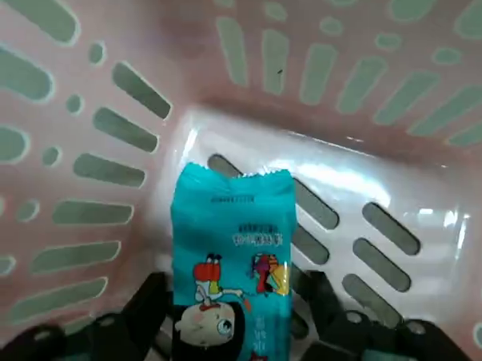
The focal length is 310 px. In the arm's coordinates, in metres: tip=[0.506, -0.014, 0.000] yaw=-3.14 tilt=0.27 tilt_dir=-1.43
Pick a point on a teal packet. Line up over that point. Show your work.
Teal packet: pixel (233, 257)
Spot straight below the gripper: (239, 278)
Offset right in the picture: about 0.001 m
Offset up in the picture: about 0.015 m
Picture right, in the arm's axes = (cos(yaw), sin(yaw)) = (cos(-3.14), sin(-3.14)) = (-1.000, -0.002)
Picture up, in the arm's axes = (-sin(yaw), cos(yaw)) = (0.002, -1.000)
Move = offset right * picture right + offset up * picture up = 0.001 * (-1.000, -0.002) + 0.015 * (0.002, -1.000) = (-0.001, -0.015) m
New position = tip + move = (0.506, -0.014) + (-0.001, -0.015) = (0.505, -0.029) m
Distance to move = sqrt((-0.001)^2 + (-0.015)^2) = 0.015 m
Lined up before the move (within 0.02 m)? 0.015 < 0.02, so yes
